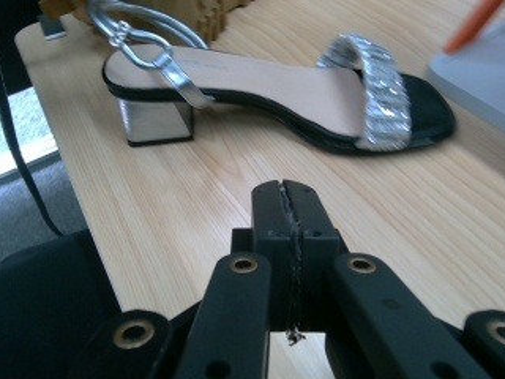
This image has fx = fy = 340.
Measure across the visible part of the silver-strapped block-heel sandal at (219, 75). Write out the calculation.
Real size ≈ 23.6 cm
Edges: (103, 71), (431, 85)
Size in pixels = √((431 - 103)² + (85 - 71)²) = 328 px
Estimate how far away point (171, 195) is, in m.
0.225
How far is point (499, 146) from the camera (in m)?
0.245
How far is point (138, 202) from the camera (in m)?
0.222
